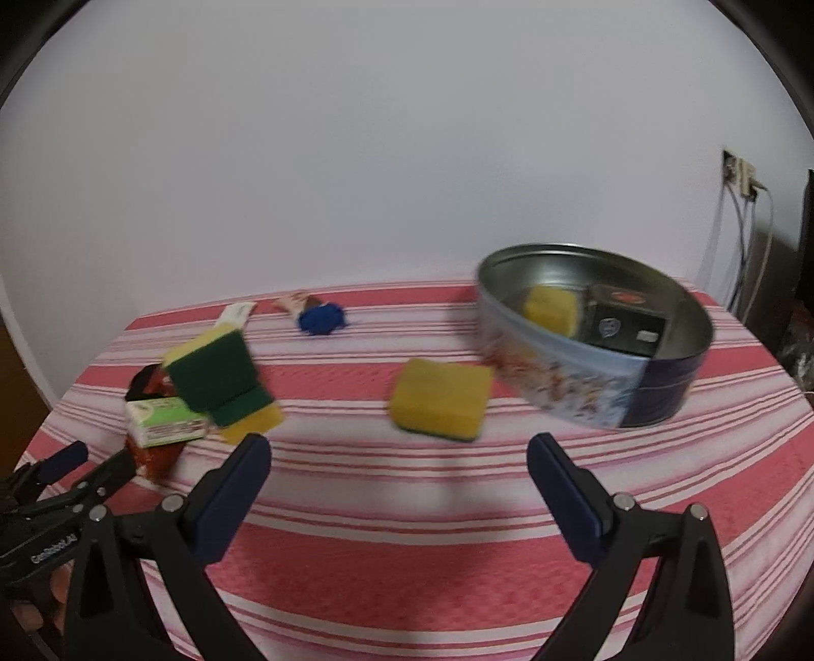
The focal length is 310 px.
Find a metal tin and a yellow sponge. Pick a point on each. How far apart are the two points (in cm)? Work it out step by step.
Metal tin: at (575, 380), depth ≈ 18.8 cm
Yellow sponge: at (436, 398), depth ≈ 20.6 cm
Difference across the image ≈ 9.5 cm
Depth difference = 20.6 − 18.8 = 1.8 cm
Total distance = √(difference across the image² + depth difference²) = √(9.5² + 1.8²) = 9.7 cm
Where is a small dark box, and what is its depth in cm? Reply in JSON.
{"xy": [623, 320], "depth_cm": 24.2}
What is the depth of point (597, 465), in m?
0.171
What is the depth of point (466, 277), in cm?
44.6
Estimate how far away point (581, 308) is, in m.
0.277
